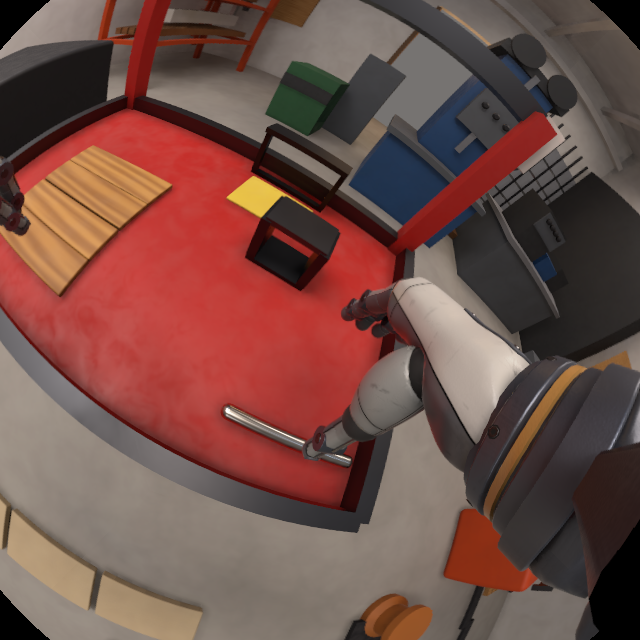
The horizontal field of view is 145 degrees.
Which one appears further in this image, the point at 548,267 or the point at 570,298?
the point at 570,298

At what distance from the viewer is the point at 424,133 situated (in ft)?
5.655

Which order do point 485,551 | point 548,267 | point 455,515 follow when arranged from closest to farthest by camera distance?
1. point 485,551
2. point 455,515
3. point 548,267

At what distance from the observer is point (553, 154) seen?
2569 millimetres

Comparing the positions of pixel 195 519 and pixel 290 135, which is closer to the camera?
pixel 290 135

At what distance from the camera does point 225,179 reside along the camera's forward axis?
0.445m

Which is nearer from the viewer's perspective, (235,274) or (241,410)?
(241,410)

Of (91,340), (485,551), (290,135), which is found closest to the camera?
(91,340)

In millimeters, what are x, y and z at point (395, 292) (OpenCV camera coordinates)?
(40, -15, 131)

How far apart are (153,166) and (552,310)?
3.930 metres

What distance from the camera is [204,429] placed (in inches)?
10.51

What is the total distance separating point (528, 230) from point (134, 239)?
3.112 metres

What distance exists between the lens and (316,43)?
2572mm

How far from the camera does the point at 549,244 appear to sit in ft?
6.200

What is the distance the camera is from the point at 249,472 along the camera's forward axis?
0.884 ft

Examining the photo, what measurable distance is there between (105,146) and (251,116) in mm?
2535

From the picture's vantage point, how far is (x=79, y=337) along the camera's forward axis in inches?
8.69

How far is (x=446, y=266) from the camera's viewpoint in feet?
8.354

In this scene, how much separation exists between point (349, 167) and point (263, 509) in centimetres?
58.3

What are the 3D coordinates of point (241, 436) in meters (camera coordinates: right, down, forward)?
(-0.099, 0.147, 0.285)

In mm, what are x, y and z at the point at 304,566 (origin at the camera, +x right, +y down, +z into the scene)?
(-73, 1165, 785)

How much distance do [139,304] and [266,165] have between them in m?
0.432

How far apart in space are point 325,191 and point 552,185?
589.2 centimetres
